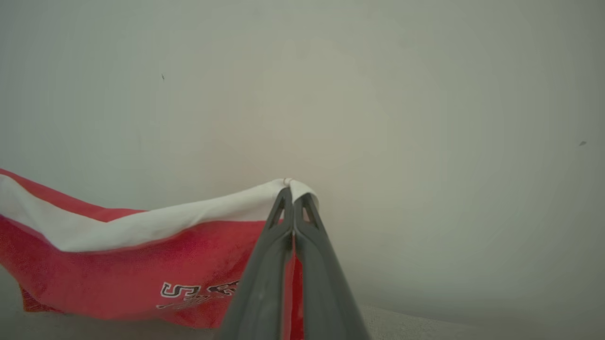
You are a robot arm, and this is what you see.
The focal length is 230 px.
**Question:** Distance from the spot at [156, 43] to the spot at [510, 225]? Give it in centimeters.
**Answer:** Somewhere around 59.2 cm.

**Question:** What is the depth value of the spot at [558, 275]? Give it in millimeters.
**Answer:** It's roughly 332 mm from the lens.

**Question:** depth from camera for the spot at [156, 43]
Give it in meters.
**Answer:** Looks like 0.346 m.

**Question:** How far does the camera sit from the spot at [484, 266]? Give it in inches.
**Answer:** It's about 14.0 in away.

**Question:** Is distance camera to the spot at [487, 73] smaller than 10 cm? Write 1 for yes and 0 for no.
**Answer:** 0

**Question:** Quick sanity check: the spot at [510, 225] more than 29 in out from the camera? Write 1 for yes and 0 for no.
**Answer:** 0

